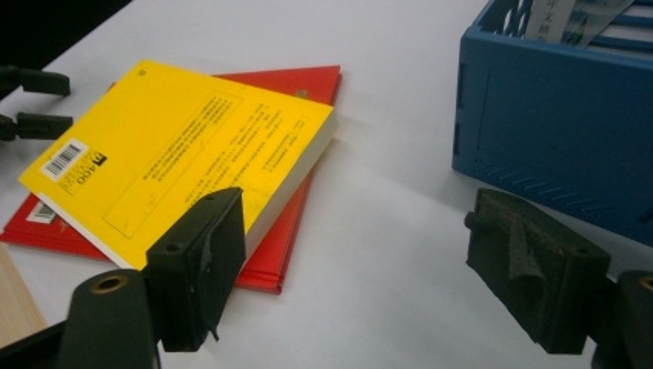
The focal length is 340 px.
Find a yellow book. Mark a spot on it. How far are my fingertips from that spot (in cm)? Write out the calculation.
Where the fingertips would meet: pixel (352, 204), depth ≈ 11.2 cm
Yellow book: pixel (187, 134), depth ≈ 23.3 cm
Forward = object depth − fingertip depth = 23.3 − 11.2 = 12.1 cm
Right of the fingertips ≈ -10.6 cm
Down from the fingertips ≈ -4.2 cm
Distance = √(forward² + right² + down²) = √(12.1² + (-10.6)² + (-4.2)²) = 16.6 cm
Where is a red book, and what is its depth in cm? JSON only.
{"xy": [37, 228], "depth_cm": 25.0}
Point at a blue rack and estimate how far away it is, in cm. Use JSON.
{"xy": [553, 134], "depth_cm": 13.5}
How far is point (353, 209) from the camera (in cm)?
20.1
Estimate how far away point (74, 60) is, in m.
0.421
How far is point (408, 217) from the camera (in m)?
0.188
